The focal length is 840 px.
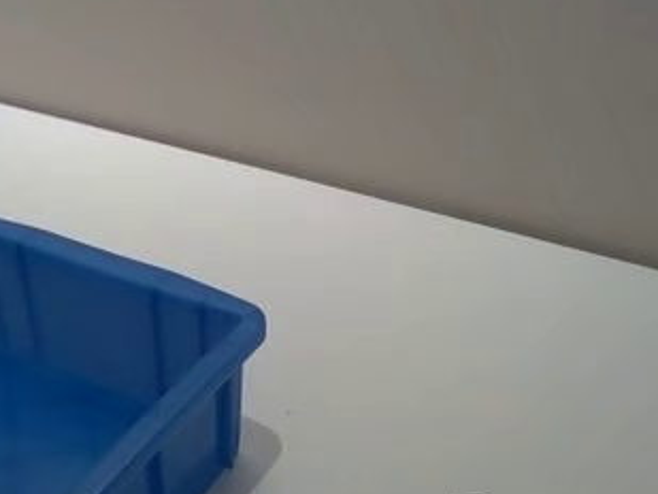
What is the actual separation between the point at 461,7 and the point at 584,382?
0.222 meters

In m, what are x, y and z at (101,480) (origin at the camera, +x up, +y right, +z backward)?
(-0.073, -0.071, -0.254)

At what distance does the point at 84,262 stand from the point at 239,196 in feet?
0.677

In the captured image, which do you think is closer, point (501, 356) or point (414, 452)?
point (414, 452)

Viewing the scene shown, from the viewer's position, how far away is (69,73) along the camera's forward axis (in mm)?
635

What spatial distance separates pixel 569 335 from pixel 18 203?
34.8 centimetres

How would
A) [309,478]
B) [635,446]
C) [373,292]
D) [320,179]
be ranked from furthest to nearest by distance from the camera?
[320,179]
[373,292]
[635,446]
[309,478]

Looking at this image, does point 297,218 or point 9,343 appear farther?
point 297,218

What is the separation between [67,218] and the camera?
1.720 feet

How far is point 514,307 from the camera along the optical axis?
18.51 inches

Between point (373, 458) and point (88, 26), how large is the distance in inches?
15.66

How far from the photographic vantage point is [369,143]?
562mm

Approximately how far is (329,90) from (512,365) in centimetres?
22.4

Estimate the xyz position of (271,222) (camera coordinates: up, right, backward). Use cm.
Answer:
(1.5, -3.7, -53.0)

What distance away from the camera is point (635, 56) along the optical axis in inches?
18.54

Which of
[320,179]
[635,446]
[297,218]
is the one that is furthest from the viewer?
[320,179]

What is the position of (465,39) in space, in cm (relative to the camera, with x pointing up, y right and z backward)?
(11.9, 7.8, -50.4)

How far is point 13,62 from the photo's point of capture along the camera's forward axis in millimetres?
652

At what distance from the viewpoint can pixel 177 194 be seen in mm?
555

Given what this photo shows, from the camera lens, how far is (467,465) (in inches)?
14.50

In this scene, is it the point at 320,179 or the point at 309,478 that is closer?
the point at 309,478

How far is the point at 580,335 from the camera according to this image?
453 millimetres

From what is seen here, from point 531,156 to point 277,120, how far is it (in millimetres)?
170
